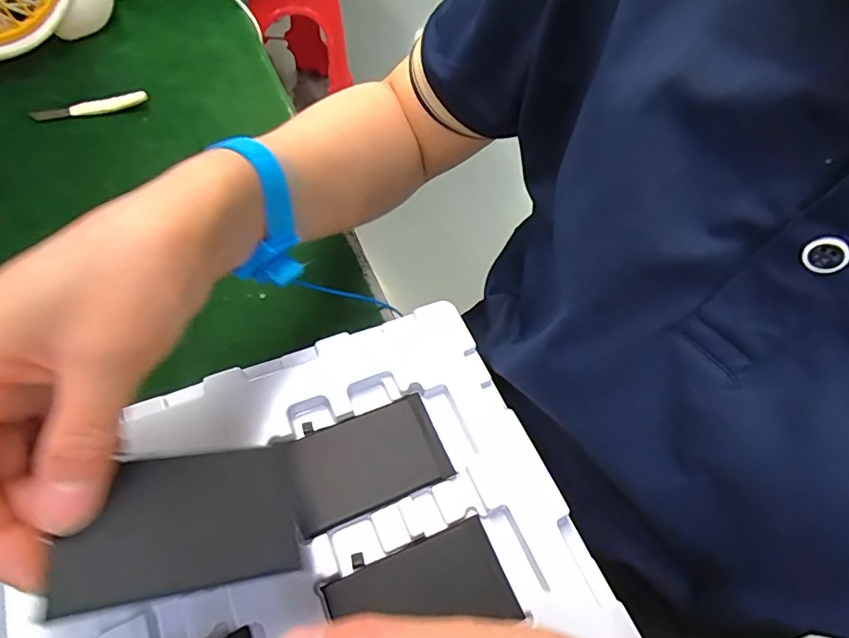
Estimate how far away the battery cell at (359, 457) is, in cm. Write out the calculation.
Opposite edges: (294, 495), (436, 431)
Actual span across the line of sight ≈ 8.0 cm
Apparent span = √((436 - 294)² + (495 - 431)²) = 156 px
Focal length ≈ 520 px
Distance = focal length · actual span / apparent span = 520 · 8.0 / 156 = 26.7 cm
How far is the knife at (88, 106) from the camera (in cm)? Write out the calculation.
Opposite edges: (33, 120), (149, 97)
Actual span across the line of sight ≈ 9.8 cm
Apparent span = √((149 - 33)² + (120 - 97)²) = 118 px
Distance = focal length · actual span / apparent span = 520 · 9.8 / 118 = 43.2 cm
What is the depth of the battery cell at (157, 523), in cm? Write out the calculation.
Opposite edges: (48, 560), (294, 510)
Actual span across the line of sight ≈ 8.9 cm
Apparent span = √((294 - 48)² + (560 - 510)²) = 251 px
Distance = focal length · actual span / apparent span = 520 · 8.9 / 251 = 18.4 cm
